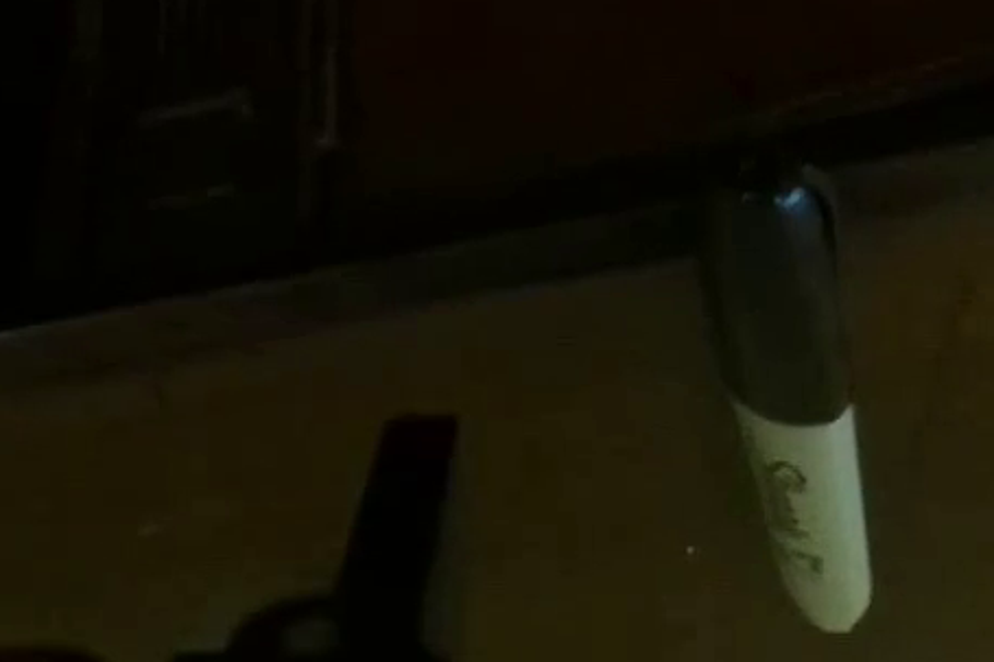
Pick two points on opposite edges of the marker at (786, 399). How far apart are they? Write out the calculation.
Real size ≈ 1.7 cm
Edges: (732, 405), (850, 393)
Size in the image = sqrt((850 - 732)^2 + (405 - 393)^2) = 119 px
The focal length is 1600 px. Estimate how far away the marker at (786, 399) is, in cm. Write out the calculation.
Depth = focal length * real size / size in the image = 1600 * 1.7 / 119 = 22.9 cm
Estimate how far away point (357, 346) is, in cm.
24.1
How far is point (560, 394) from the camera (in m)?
0.256
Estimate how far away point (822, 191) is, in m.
0.213
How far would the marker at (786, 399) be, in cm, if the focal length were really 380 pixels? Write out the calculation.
Depth = focal length * real size / size in the image = 380 * 1.7 / 119 = 5.4 cm
